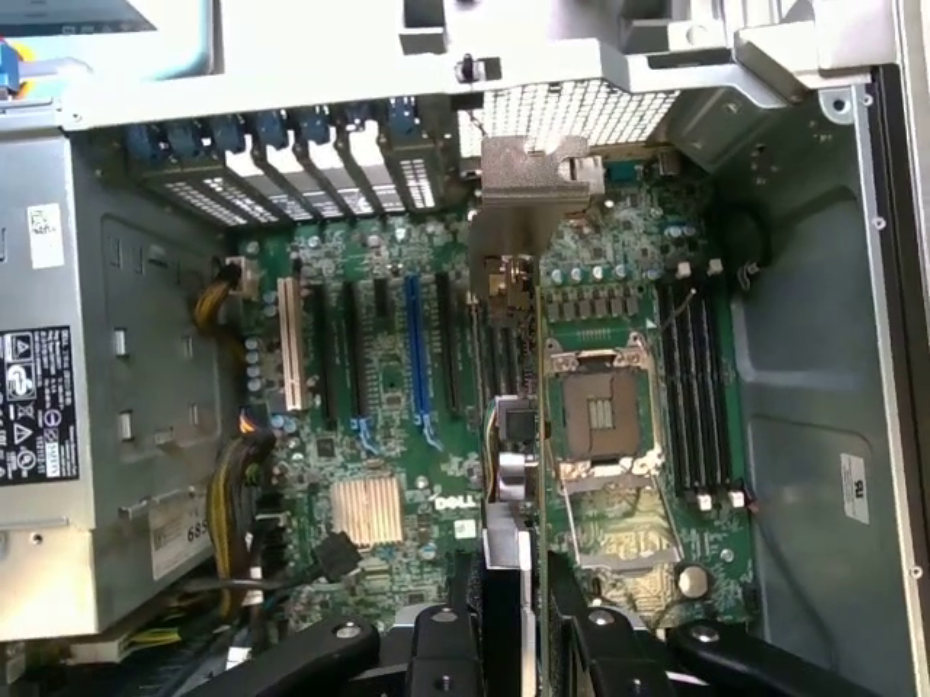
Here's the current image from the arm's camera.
- Not the length, the width: how wide is the small finned heatsink located at (366, 510)?
Options: 1.4cm | 2.5cm | 4.5cm | 8.1cm
- 4.5cm
- Please estimate how far the small finned heatsink located at (366, 510) lies from the empty CPU socket located at (605, 407).
Options: 17.0cm | 6.9cm | 26.5cm | 10.9cm
- 17.0cm
- Pick the farther one: the green motherboard located at (394, 434) or the power supply located at (87, 363).
Options: the power supply | the green motherboard
- the green motherboard
- need distance the power supply located at (87, 363) to the green motherboard located at (394, 434)
Options: 29.8cm | 18.6cm
- 18.6cm
